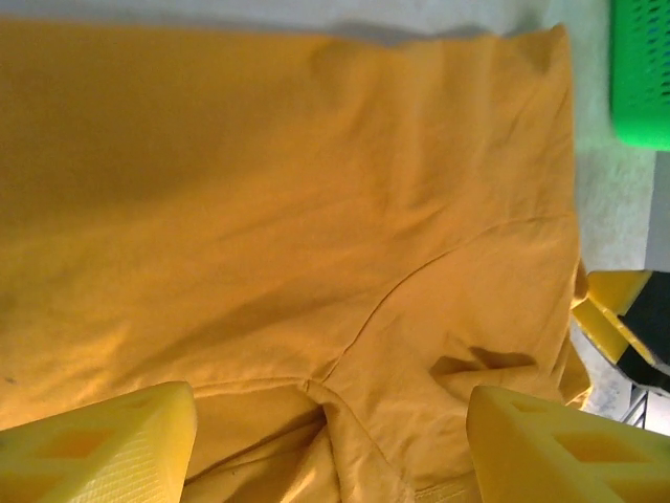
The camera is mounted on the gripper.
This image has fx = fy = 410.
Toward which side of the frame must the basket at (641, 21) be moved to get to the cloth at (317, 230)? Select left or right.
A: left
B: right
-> A
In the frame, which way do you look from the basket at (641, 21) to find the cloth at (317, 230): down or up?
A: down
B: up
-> A
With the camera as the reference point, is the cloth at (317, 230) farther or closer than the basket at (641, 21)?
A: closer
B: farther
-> A
